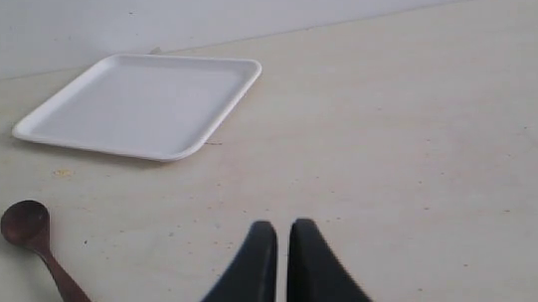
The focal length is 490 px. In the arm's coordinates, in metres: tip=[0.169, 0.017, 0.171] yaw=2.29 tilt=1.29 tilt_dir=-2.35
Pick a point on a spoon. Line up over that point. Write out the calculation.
Spoon: at (25, 220)
Going straight down, the gripper lands: below the image
Error right in the image ≈ -0.270 m
Error up in the image ≈ 0.222 m
Image right, in the arm's axes = (cos(yaw), sin(yaw)) = (cos(2.29), sin(2.29)) = (-0.659, 0.752)
Image up, in the arm's axes = (-sin(yaw), cos(yaw)) = (-0.752, -0.659)
Move = error right × image right + error up × image up = -0.270 × (-0.659, 0.752) + 0.222 × (-0.752, -0.659) = (0.011, -0.349) m
Goal = tip + move = (0.169, 0.017) + (0.011, -0.349) = (0.180, -0.332) m
Length of the move = √(0.011² + (-0.349)²) = 0.349 m
Lined up to begin with (within 0.02 m)? 0.349 ≥ 0.02, so no
